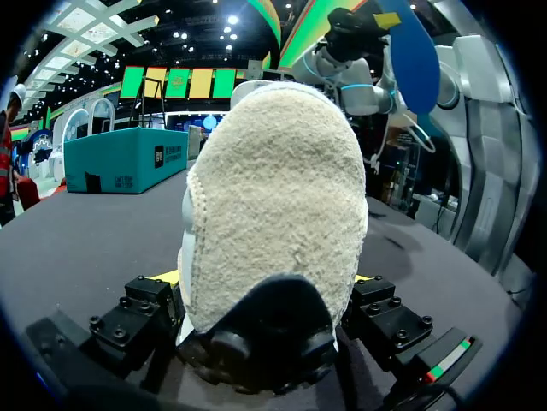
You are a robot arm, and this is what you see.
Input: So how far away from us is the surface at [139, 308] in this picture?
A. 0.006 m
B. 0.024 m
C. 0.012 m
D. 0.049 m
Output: D. 0.049 m
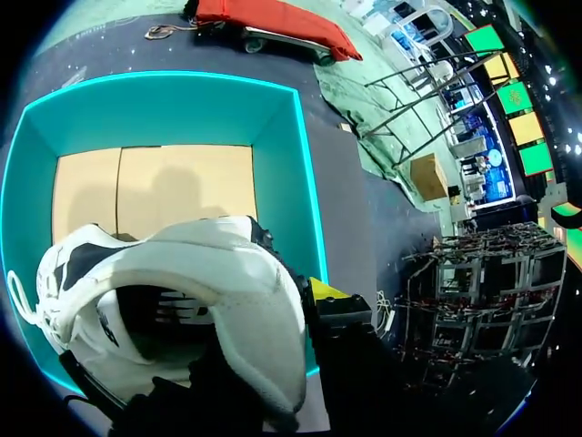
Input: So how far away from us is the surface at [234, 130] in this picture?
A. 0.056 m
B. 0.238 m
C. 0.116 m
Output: B. 0.238 m
